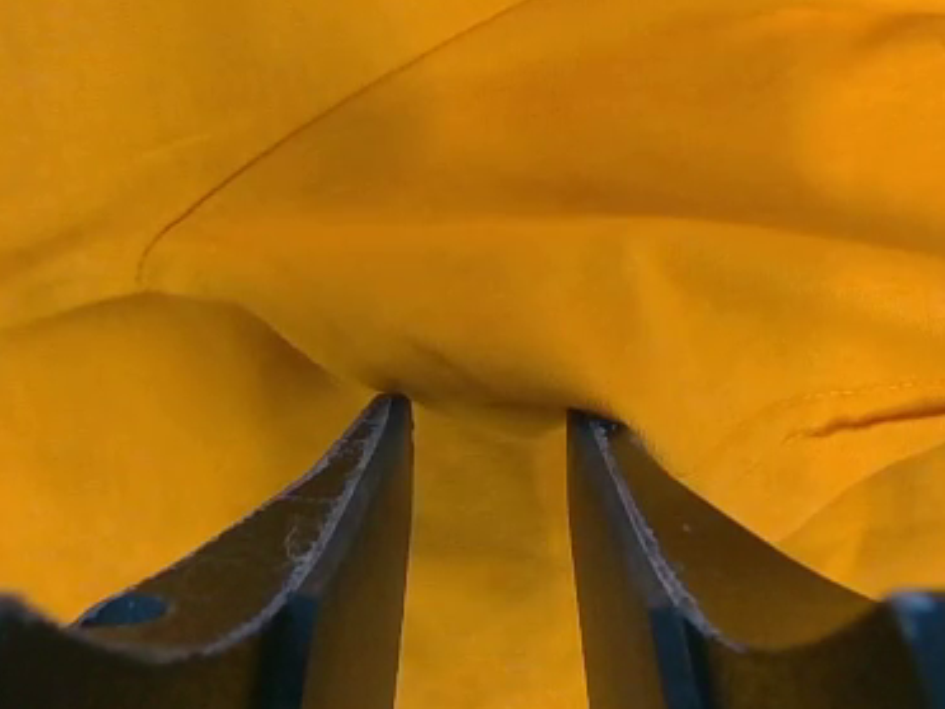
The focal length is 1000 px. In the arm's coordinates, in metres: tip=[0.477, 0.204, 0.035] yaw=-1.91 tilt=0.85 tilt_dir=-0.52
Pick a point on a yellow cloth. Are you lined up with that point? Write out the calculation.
Yellow cloth: at (778, 67)
Going straight down, the gripper lands at: (478, 410)
Error right in the picture ≈ 0.052 m
Error up in the picture ≈ 0.055 m
Picture right, in the arm's axes = (cos(yaw), sin(yaw)) = (cos(-1.91), sin(-1.91)) = (-0.333, -0.943)
Picture up, in the arm's axes = (-sin(yaw), cos(yaw)) = (0.943, -0.333)
Move = error right × picture right + error up × picture up = 0.052 × (-0.333, -0.943) + 0.055 × (0.943, -0.333) = (0.035, -0.067) m
New position = tip + move = (0.477, 0.204) + (0.035, -0.067) = (0.512, 0.137) m
Length of the move = √(0.035² + (-0.067)²) = 0.076 m
Lined up (within 0.02 m)? 0.076 ≥ 0.02, so no
